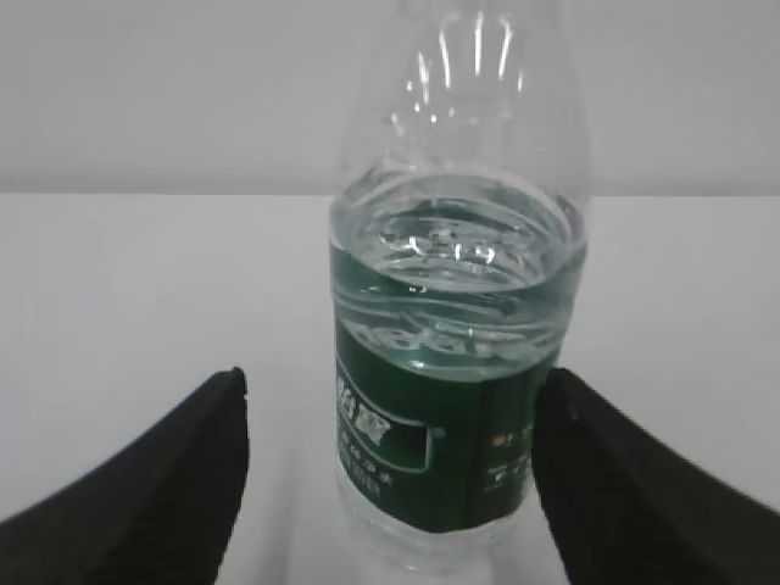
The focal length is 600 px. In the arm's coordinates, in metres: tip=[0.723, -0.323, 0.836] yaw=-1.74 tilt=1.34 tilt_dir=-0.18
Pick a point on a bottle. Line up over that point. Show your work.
Bottle: at (457, 354)
Going straight down, the gripper lands: below the picture
Gap right in the picture ≈ 0.016 m
Gap up in the picture ≈ 0.010 m
Picture right, in the arm's axes = (cos(yaw), sin(yaw)) = (cos(-1.74), sin(-1.74)) = (-0.168, -0.986)
Picture up, in the arm's axes = (-sin(yaw), cos(yaw)) = (0.986, -0.168)
Move = gap right × picture right + gap up × picture up = 0.016 × (-0.168, -0.986) + 0.010 × (0.986, -0.168) = (0.007, -0.017) m
Goal = tip + move = (0.723, -0.323) + (0.007, -0.017) = (0.730, -0.340) m
Distance to move = √(0.007² + (-0.017)²) = 0.018 m
Lined up to begin with (within 0.02 m)? 0.018 < 0.02, so yes
